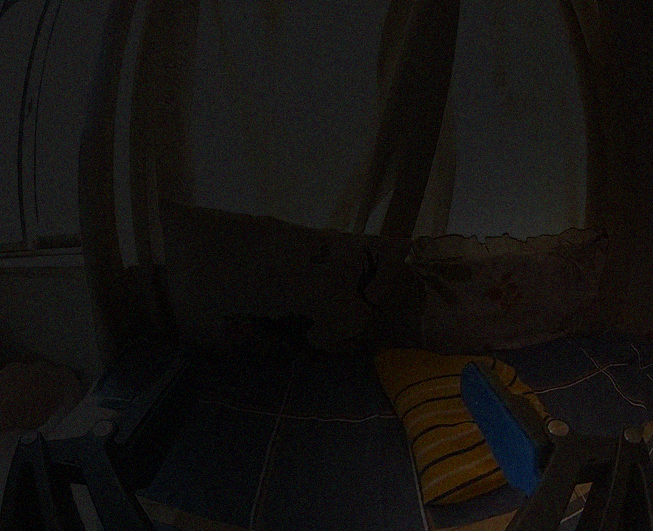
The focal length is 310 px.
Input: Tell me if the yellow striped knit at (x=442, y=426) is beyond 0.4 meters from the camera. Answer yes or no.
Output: no
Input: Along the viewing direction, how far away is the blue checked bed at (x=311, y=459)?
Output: approximately 0.335 meters
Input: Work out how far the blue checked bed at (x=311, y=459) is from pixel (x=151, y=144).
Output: approximately 0.577 meters
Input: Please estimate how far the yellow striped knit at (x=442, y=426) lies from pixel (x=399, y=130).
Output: approximately 0.440 meters
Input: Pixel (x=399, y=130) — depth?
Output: approximately 0.464 meters
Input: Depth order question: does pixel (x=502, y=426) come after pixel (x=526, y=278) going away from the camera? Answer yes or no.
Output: no
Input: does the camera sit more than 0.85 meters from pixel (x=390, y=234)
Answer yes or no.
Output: no
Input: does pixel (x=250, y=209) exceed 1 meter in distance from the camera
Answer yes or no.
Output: no
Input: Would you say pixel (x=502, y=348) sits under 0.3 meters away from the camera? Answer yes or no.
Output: no
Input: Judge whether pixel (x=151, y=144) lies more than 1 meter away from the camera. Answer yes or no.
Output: no
